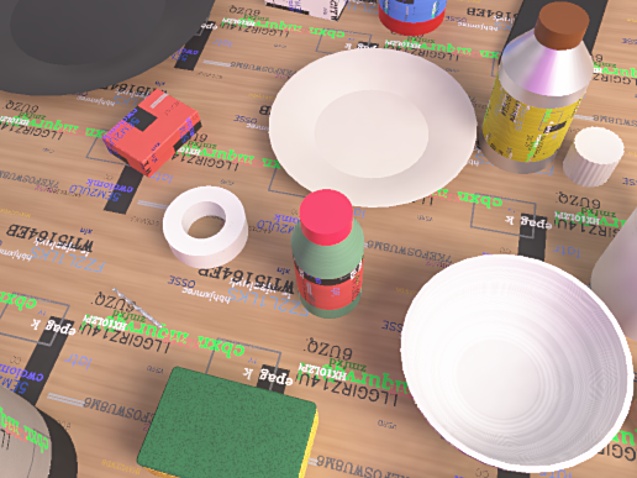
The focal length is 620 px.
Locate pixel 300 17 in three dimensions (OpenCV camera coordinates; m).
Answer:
(-0.017, -0.205, 0.576)

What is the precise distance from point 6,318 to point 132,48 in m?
0.26

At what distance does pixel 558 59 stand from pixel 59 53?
16.63 inches

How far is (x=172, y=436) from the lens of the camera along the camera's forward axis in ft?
1.16

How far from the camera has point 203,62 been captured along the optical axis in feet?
1.81

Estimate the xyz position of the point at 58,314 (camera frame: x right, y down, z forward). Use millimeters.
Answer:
(-181, 52, 432)

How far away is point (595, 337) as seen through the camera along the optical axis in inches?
14.79

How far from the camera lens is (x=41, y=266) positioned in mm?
452

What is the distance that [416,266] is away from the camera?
44.1 cm

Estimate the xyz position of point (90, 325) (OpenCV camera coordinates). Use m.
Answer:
(-0.156, 0.059, 0.427)

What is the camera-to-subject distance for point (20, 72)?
0.54 meters

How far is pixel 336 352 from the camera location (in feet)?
1.35

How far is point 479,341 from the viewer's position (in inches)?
16.00

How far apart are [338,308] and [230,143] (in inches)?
6.93

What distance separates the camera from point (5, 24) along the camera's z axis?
1.904 ft
